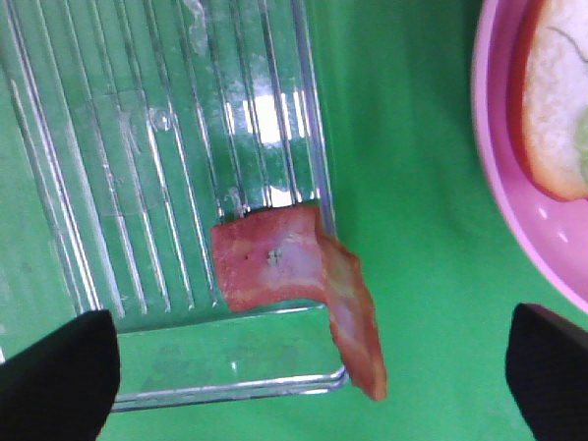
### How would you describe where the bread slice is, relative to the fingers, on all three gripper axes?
3.4 inches to the right, then 2.7 inches up, then 2.8 inches forward

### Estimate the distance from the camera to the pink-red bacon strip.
roughly 8.3 inches

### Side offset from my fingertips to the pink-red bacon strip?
0.6 inches to the left

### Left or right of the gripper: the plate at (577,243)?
right

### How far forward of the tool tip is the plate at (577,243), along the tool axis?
roughly 3.0 inches

